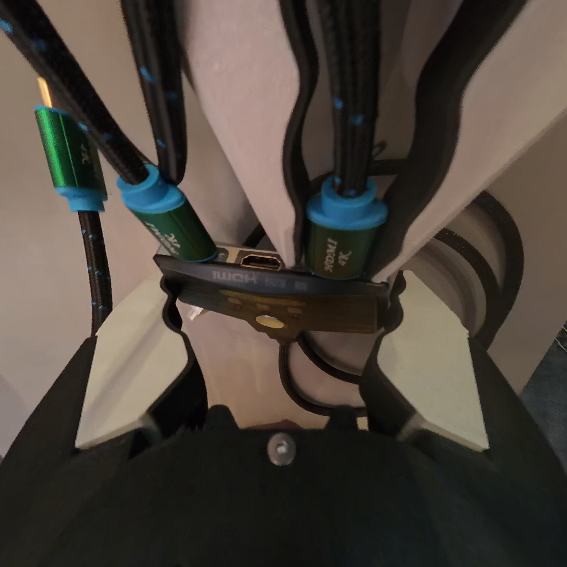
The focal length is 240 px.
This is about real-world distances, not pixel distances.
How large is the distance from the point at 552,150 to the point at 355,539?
0.175 meters

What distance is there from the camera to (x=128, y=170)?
0.058 metres

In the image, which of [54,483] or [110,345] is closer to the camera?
[54,483]

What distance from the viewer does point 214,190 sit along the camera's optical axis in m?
0.137

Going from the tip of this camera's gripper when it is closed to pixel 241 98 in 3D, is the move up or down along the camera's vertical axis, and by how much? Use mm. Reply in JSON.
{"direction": "up", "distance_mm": 21}

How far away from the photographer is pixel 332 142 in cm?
12.2

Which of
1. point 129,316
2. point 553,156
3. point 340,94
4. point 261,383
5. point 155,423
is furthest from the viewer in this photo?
point 261,383

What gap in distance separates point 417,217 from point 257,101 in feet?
0.129

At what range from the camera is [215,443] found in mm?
50

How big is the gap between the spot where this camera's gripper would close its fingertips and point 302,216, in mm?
86

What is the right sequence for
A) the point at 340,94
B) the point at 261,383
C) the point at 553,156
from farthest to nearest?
the point at 261,383 > the point at 553,156 > the point at 340,94

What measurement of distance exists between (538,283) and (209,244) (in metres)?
0.193

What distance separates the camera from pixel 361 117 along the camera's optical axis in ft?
0.131

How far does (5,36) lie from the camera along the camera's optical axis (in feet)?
0.369

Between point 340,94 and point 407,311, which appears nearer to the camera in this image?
point 340,94

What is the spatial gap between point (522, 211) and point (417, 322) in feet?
0.344

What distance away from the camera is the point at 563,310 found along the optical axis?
15.2 centimetres

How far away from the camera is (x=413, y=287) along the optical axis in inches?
4.07

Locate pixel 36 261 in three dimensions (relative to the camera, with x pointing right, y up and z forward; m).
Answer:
(-0.177, 0.016, 0.170)

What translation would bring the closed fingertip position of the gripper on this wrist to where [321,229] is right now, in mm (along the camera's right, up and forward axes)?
(9, 3, -85)

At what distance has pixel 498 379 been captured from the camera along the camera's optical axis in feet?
0.218

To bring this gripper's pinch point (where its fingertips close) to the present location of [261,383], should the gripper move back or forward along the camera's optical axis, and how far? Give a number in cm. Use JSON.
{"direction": "forward", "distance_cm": 6.8}

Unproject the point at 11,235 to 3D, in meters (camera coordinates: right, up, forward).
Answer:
(-0.185, 0.032, 0.162)

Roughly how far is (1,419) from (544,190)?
52.9cm

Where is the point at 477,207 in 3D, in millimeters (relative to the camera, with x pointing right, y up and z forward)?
(104, 41, 128)

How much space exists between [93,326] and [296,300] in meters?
0.081
